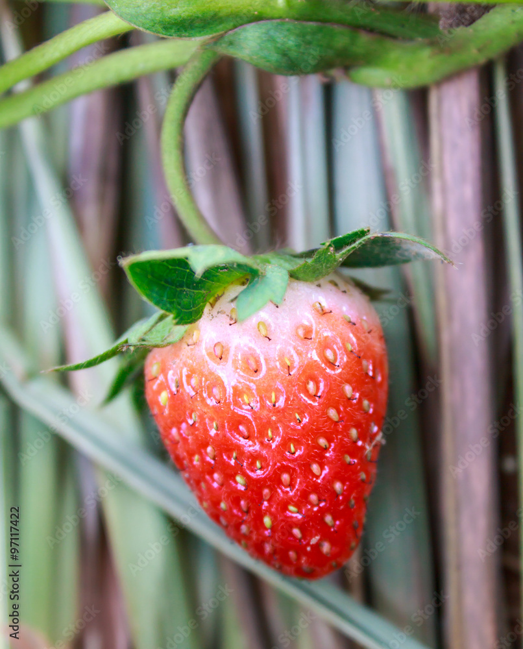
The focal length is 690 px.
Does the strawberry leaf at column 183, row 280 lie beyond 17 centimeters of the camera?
no
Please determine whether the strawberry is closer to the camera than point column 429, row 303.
yes
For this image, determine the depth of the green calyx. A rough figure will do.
roughly 8 centimeters
